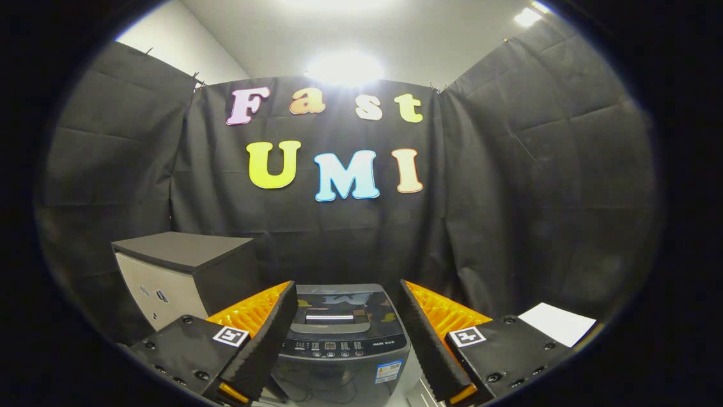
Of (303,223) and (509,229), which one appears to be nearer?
(509,229)

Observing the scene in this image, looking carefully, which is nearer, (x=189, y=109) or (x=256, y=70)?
(x=189, y=109)

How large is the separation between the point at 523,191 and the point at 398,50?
227.1 centimetres

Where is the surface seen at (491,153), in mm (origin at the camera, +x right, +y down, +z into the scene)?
(667, -292, 896)

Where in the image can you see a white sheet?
(557, 322)

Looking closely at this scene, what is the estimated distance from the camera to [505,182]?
0.831 metres

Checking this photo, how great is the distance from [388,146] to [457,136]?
437 millimetres

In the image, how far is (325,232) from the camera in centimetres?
112.3

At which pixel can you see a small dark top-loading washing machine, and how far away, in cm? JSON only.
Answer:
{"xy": [341, 347], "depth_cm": 35.3}

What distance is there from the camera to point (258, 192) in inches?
42.60

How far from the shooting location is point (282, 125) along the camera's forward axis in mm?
1143

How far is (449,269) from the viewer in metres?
1.184

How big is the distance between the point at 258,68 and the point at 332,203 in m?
2.529

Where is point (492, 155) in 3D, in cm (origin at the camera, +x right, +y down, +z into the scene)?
(66.9, -27.9, 89.0)

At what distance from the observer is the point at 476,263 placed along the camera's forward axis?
99.5 cm

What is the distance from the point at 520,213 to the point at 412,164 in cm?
70.6

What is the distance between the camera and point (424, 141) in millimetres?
1251

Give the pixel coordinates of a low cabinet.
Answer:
(185, 274)

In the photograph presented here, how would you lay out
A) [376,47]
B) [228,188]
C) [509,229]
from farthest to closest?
1. [376,47]
2. [228,188]
3. [509,229]

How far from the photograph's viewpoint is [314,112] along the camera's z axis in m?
1.183
